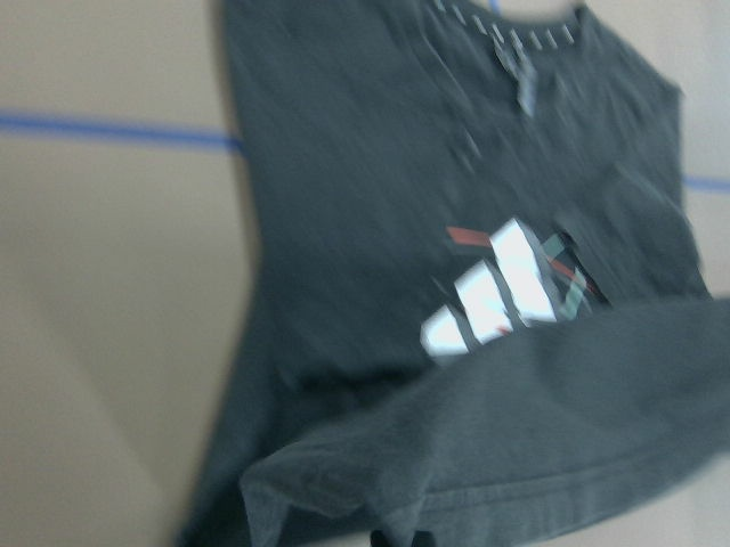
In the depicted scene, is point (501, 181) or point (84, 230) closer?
point (84, 230)

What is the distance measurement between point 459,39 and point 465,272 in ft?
0.618

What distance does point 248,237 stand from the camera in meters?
0.349

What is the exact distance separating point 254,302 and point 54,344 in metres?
0.117

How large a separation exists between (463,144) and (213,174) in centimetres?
20.1

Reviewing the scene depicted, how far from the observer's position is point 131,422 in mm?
318

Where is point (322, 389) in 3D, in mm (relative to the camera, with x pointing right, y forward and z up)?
(-30, 366, -78)

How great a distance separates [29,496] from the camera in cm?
29.4

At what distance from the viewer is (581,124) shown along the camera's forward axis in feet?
1.595

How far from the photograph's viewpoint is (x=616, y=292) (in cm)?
49.7

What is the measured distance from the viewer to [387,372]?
1.272 feet

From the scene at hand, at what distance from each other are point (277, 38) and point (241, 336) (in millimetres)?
200

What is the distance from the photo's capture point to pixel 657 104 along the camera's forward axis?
529mm

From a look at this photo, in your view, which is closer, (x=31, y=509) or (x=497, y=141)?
(x=31, y=509)

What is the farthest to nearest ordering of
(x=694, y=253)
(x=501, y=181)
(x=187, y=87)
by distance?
(x=694, y=253) → (x=501, y=181) → (x=187, y=87)

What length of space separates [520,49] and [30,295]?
0.413m

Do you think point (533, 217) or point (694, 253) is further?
point (694, 253)

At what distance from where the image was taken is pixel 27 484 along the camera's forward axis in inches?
11.57

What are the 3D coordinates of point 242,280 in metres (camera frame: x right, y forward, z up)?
(-0.081, 0.347, -0.003)

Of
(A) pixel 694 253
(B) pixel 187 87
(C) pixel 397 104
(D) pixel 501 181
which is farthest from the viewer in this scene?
(A) pixel 694 253

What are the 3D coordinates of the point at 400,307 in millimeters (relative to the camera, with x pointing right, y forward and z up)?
(26, 397, -23)

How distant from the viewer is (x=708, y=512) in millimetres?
553

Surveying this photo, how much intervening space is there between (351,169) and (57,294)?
204mm
